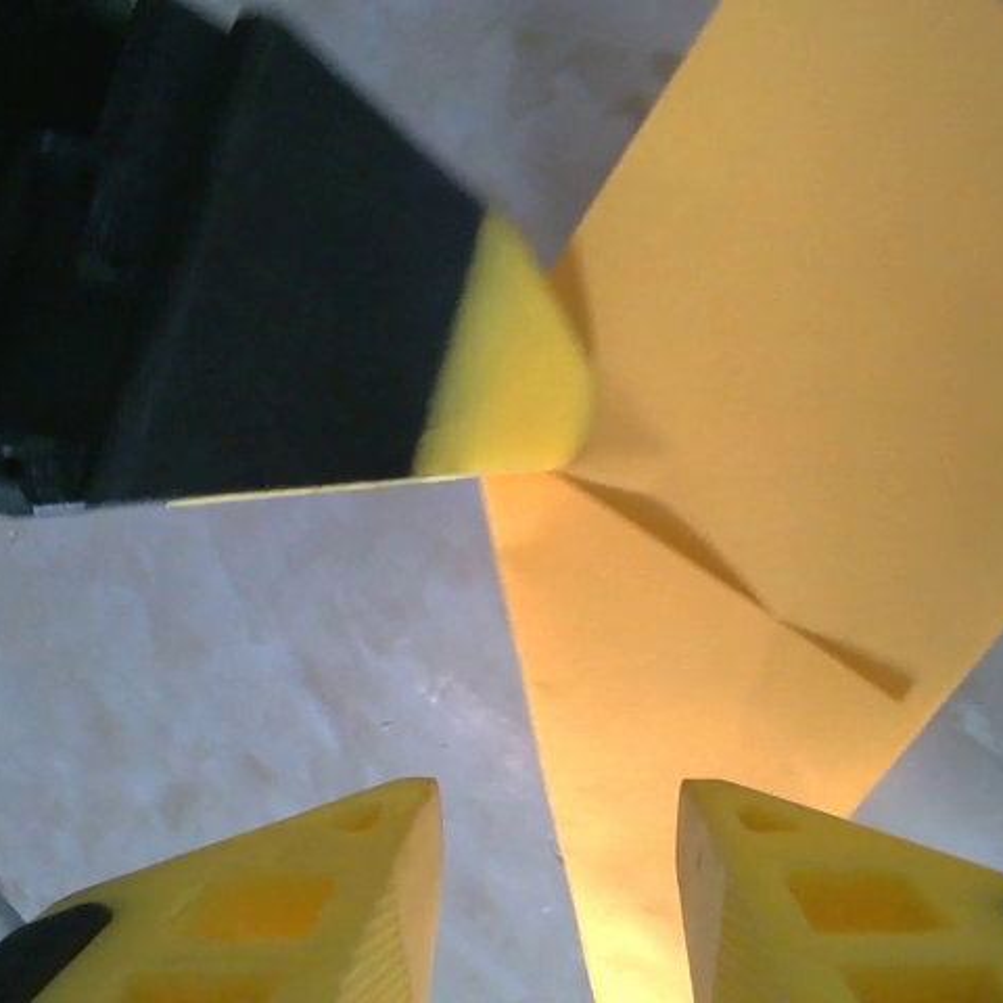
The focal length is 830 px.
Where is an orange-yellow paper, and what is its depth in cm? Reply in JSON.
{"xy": [893, 281], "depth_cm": 15.2}
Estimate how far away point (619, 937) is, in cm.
16.6
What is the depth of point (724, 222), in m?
0.165
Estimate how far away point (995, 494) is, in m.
0.144
